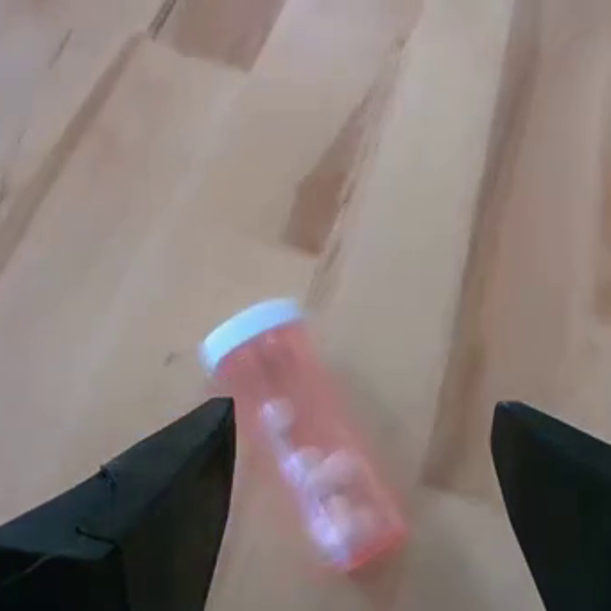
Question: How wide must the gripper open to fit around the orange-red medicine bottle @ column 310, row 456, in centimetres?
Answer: 2.3

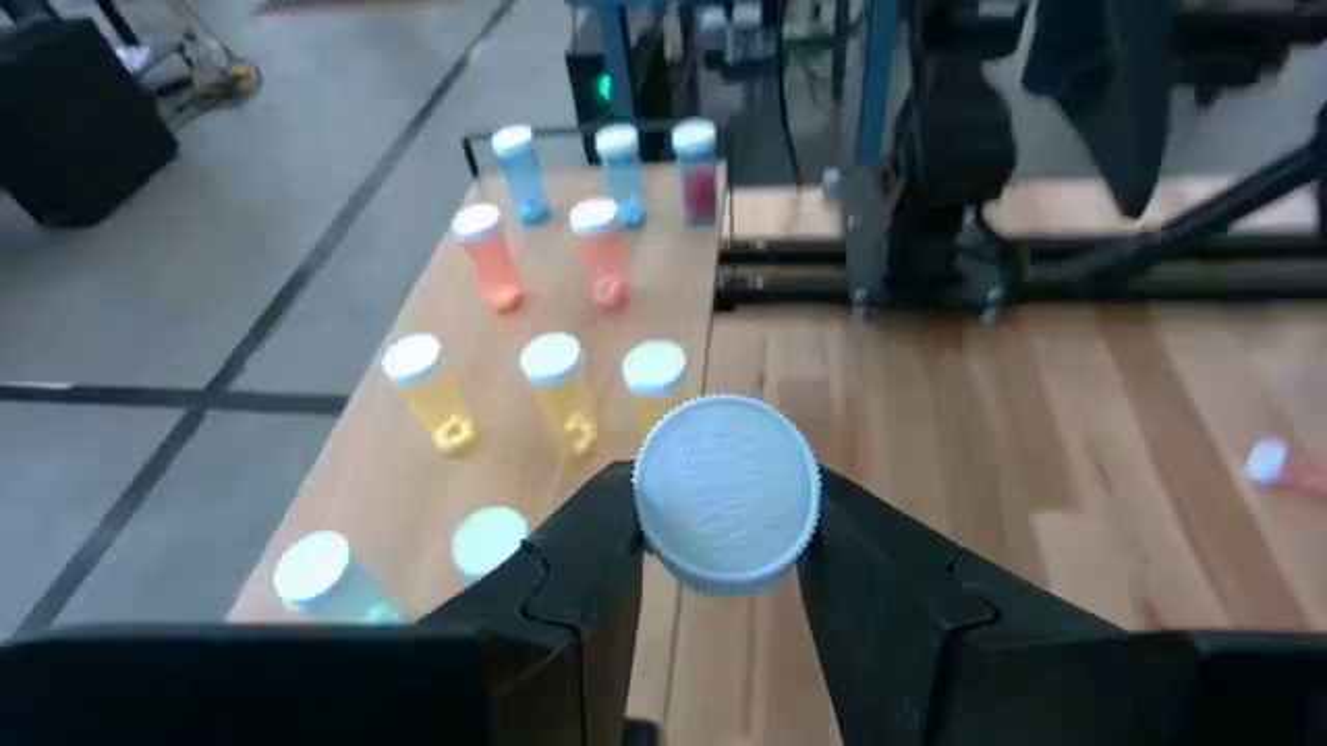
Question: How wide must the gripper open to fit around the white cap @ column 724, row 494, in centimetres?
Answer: 2.7

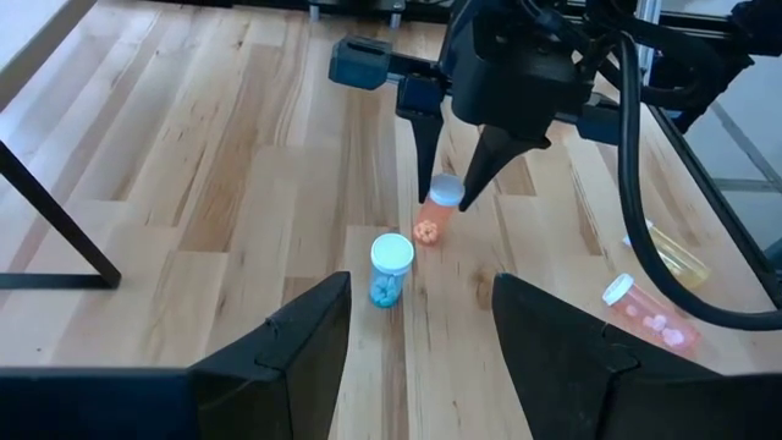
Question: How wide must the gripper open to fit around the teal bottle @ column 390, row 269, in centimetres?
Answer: 2.2

